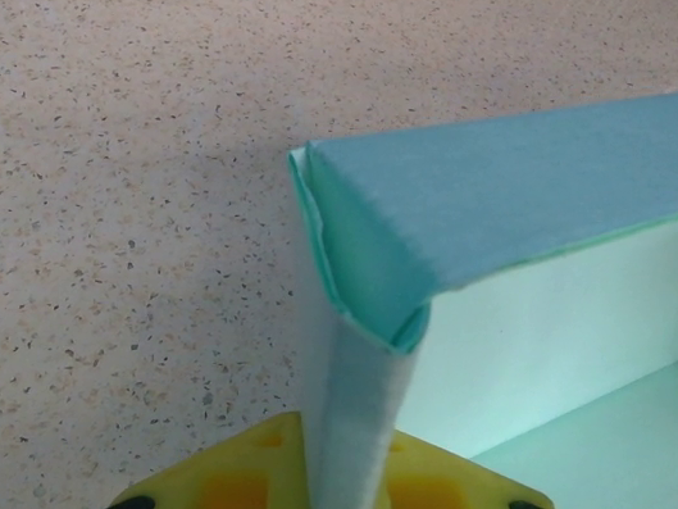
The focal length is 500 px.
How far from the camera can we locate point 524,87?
1.205ft

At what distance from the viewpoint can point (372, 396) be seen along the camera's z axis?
47 mm

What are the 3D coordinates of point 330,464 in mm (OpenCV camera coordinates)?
(-1, 23, 54)

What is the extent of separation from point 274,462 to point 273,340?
6.12 inches

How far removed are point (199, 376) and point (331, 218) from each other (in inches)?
6.54

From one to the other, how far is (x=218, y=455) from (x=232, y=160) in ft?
0.726

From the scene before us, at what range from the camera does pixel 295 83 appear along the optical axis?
31.8 centimetres

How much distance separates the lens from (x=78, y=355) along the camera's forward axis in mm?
204

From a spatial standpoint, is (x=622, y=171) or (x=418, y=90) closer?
(x=622, y=171)

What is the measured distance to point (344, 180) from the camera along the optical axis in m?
0.065

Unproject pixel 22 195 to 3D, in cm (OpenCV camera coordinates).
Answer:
(-15.4, -2.9, 23.6)

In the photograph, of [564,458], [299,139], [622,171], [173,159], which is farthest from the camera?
[299,139]

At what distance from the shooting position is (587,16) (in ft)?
1.455

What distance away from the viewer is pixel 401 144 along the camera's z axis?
7.3 centimetres

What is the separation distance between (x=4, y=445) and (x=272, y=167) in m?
0.178

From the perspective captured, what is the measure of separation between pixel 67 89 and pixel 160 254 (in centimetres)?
12.3

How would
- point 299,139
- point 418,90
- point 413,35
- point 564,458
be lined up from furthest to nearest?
point 413,35 → point 418,90 → point 299,139 → point 564,458

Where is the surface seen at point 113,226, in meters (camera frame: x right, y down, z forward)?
(-0.109, -0.014, 0.238)

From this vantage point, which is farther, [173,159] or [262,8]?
[262,8]

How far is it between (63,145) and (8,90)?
0.168ft

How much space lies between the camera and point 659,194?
63mm

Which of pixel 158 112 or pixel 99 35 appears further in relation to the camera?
pixel 99 35

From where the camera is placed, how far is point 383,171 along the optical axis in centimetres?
6.7
